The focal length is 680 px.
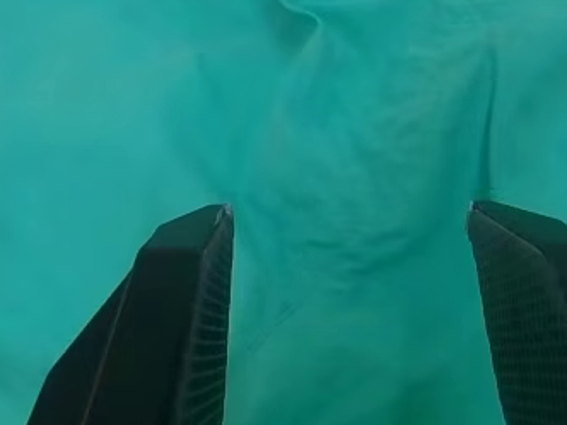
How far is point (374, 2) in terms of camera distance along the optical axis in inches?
8.21

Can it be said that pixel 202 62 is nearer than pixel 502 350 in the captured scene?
No

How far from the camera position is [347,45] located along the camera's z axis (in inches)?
8.07

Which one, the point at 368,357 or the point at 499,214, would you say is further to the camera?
the point at 368,357

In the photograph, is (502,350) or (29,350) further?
(29,350)

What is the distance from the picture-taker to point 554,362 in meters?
0.073

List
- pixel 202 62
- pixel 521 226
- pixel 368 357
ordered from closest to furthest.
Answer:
pixel 521 226 < pixel 368 357 < pixel 202 62

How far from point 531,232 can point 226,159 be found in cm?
13.2

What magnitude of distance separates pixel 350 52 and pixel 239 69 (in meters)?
0.040

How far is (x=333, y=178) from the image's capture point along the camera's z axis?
0.592 ft

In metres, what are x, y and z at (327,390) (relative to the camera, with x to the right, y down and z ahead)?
(0.010, 0.040, 0.154)

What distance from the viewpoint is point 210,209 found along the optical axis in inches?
4.35

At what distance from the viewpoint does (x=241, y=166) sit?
0.658 feet

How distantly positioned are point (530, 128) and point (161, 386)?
14.4cm

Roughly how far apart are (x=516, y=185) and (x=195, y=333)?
126 mm

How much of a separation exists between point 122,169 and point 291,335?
0.082m

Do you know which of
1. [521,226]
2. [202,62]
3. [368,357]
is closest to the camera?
[521,226]

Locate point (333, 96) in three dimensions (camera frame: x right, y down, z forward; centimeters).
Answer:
(1.5, -3.4, 19.6)

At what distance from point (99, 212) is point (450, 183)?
0.344 ft

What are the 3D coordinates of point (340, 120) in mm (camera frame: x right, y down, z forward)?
(16, -26, 190)

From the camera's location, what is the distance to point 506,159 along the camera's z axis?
0.581 ft

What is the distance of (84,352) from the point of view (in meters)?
0.072

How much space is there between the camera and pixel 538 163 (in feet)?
0.580
